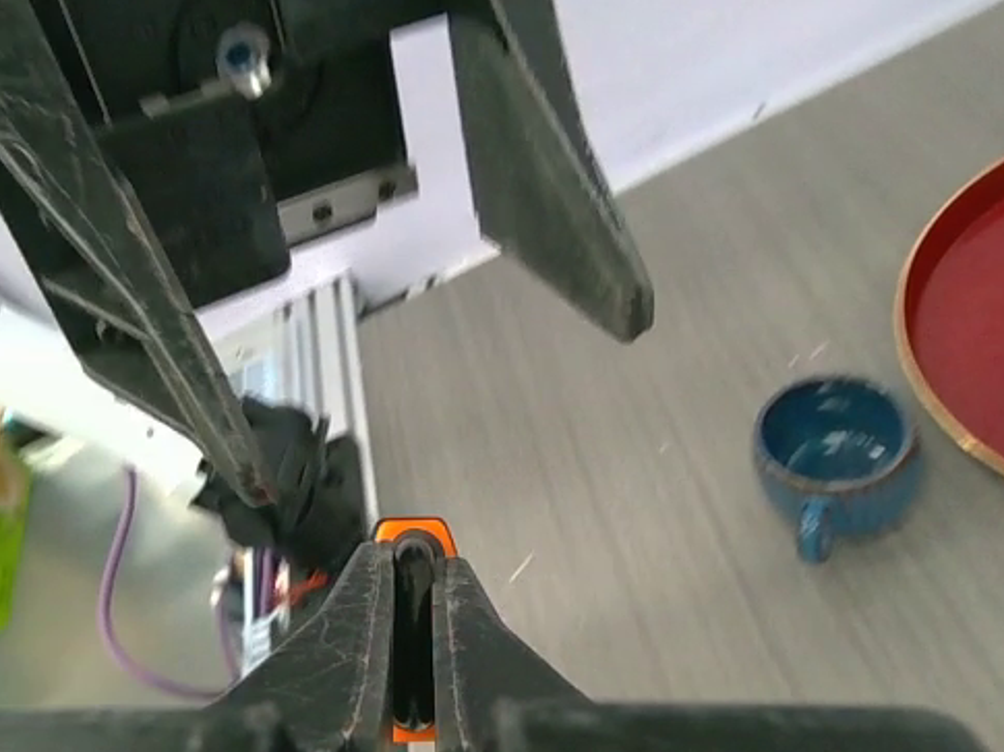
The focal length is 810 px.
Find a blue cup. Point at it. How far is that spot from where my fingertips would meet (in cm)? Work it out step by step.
Where the fingertips would meet: at (414, 569), depth ≈ 14.9 cm
Blue cup: at (837, 456), depth ≈ 47.4 cm
Forward = object depth - fingertip depth = 47.4 - 14.9 = 32.5 cm
Right of the fingertips ≈ 24.3 cm
Down from the fingertips ≈ -2.7 cm
Distance = √(forward² + right² + down²) = √(32.5² + 24.3² + (-2.7)²) = 40.7 cm
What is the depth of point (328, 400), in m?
0.729
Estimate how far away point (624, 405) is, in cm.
57.9
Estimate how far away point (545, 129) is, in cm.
17.5
